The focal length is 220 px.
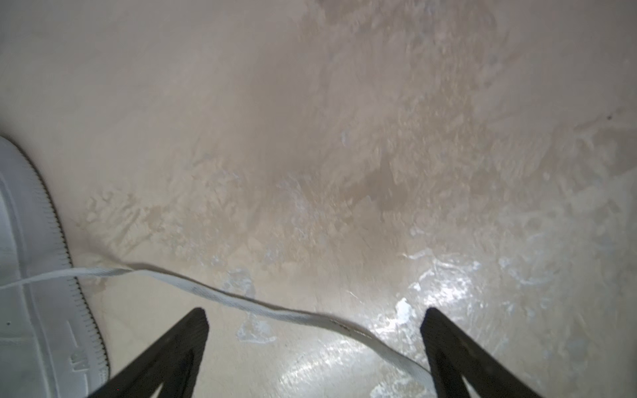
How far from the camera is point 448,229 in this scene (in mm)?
145

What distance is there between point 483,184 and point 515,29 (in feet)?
0.29

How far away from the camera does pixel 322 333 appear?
0.539 feet

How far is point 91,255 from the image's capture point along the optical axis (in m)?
0.21

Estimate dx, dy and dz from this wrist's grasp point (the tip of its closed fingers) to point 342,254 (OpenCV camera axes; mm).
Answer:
(21, -11, 65)

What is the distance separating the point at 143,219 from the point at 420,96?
238 millimetres

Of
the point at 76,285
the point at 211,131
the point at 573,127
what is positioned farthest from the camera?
the point at 76,285

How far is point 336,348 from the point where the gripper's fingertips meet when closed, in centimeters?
8.8

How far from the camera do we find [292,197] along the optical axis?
0.17m

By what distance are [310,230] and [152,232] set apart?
0.14 meters

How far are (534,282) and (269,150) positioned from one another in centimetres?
18.9

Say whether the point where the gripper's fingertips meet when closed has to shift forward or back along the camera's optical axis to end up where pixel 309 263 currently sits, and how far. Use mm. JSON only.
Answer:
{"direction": "forward", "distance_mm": 70}

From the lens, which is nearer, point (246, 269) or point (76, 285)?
point (246, 269)

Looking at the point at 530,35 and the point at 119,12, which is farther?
the point at 119,12

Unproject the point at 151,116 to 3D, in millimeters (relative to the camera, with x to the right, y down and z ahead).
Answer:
(-139, -63, 190)

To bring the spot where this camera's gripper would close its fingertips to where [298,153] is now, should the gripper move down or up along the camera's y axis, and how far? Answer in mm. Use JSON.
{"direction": "up", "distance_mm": 80}

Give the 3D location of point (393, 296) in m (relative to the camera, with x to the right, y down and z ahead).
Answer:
(0.054, 0.064, 0.153)

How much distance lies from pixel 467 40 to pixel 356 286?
165 millimetres

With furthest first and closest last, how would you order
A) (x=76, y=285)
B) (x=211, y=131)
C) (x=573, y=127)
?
(x=76, y=285) > (x=211, y=131) > (x=573, y=127)

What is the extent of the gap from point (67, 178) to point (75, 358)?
0.491 feet

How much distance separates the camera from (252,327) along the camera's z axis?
0.18m

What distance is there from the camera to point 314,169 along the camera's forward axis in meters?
0.16

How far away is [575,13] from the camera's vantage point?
0.13m

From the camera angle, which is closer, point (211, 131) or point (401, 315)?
point (401, 315)

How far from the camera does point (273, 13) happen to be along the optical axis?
0.540 feet

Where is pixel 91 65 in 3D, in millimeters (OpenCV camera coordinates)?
(-202, -110, 202)

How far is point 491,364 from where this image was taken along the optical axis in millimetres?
65
